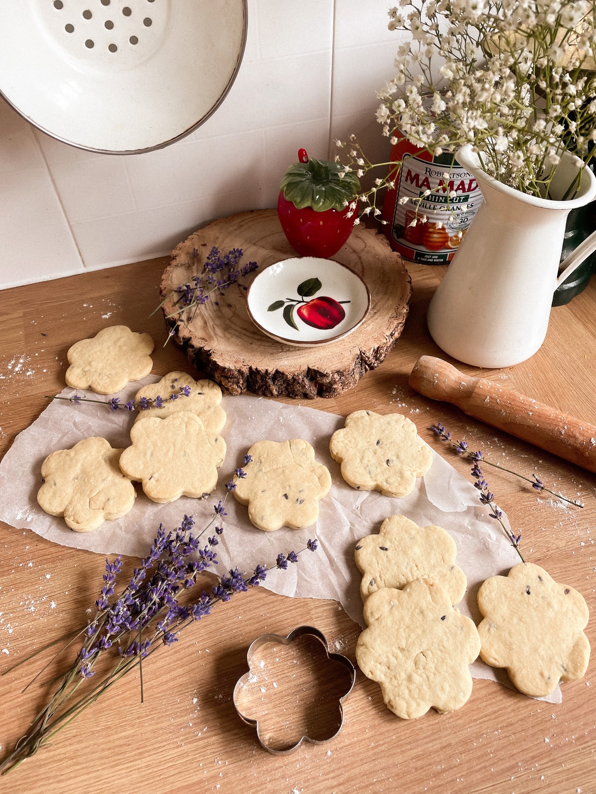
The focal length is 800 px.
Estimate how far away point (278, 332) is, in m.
0.66
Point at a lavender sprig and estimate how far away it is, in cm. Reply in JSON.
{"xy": [479, 456], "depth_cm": 62.9}
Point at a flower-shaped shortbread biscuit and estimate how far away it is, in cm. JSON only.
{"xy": [418, 649], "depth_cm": 54.2}
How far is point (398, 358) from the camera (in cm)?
70.5
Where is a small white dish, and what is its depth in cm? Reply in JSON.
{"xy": [307, 301], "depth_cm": 68.2}
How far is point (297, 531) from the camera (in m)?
0.60
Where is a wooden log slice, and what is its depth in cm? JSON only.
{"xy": [269, 357], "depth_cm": 65.4}
